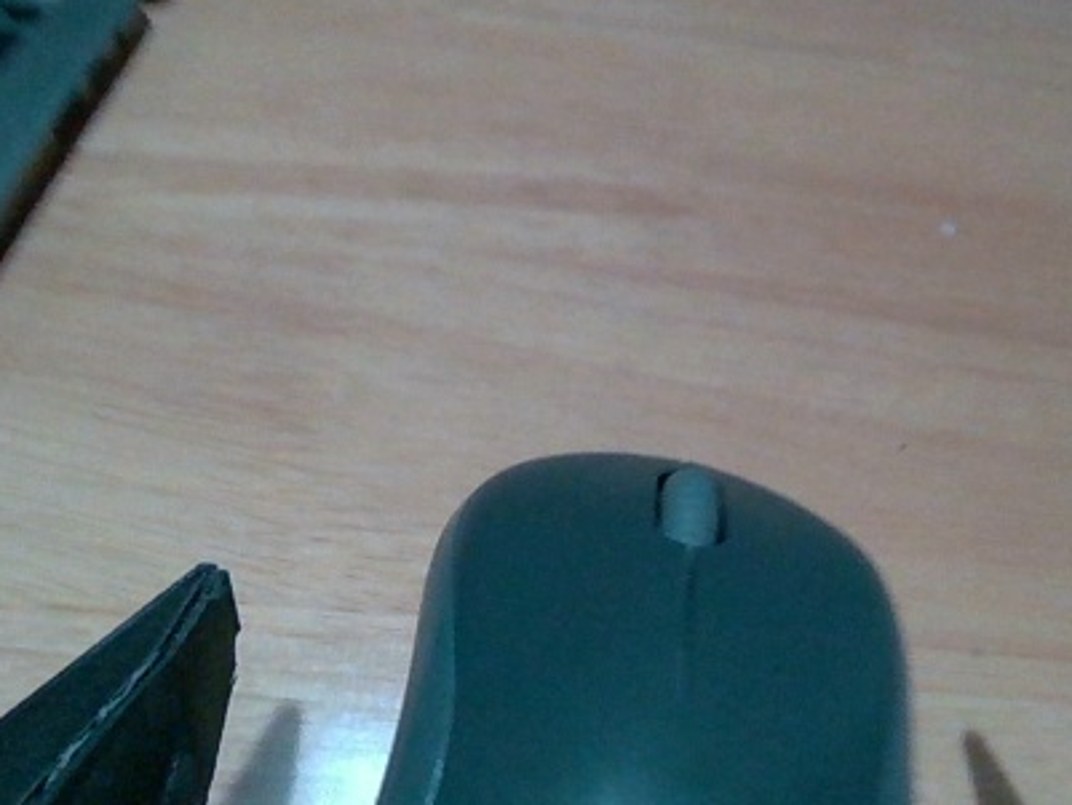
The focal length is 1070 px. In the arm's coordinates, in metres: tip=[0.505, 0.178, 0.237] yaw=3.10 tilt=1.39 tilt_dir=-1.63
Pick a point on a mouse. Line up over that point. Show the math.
Mouse: pixel (642, 758)
Spot straight below the gripper: (646, 648)
Error right in the picture: about -0.001 m
Error up in the picture: about -0.012 m
Picture right, in the arm's axes = (cos(yaw), sin(yaw)) = (cos(3.10), sin(3.10)) = (-0.999, 0.042)
Picture up, in the arm's axes = (-sin(yaw), cos(yaw)) = (-0.042, -0.999)
Move = error right * picture right + error up * picture up = -0.001 * (-0.999, 0.042) + (-0.012) * (-0.042, -0.999) = (0.002, 0.012) m
New position = tip + move = (0.505, 0.178) + (0.002, 0.012) = (0.507, 0.190) m
Distance to move = sqrt(0.002^2 + 0.012^2) = 0.012 m
Lined up before moving (within 0.02 m)? 0.012 < 0.02, so yes
